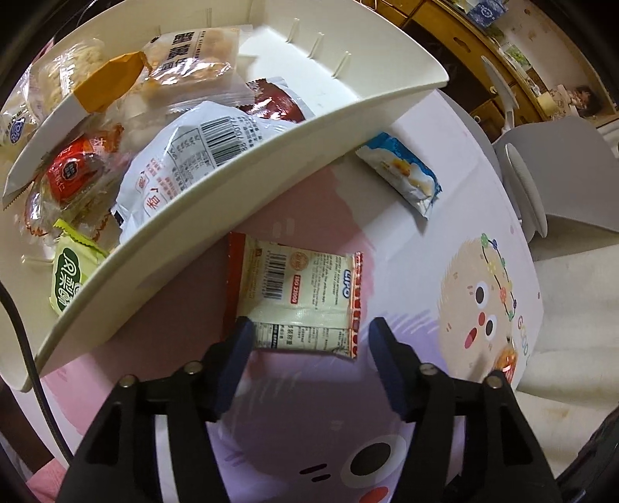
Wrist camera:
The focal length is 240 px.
1. Not the pixel distance, the real one: how far is the surface at (425,151) from the surface at (465,347) (mm)?
201 millimetres
2. What's the camera-distance offset of the surface at (285,117) beyond the surface at (433,433) (mm)?
94 millimetres
3. Is the surface at (465,347) nearer the camera than the surface at (254,282), or is it the reverse?
The surface at (254,282)
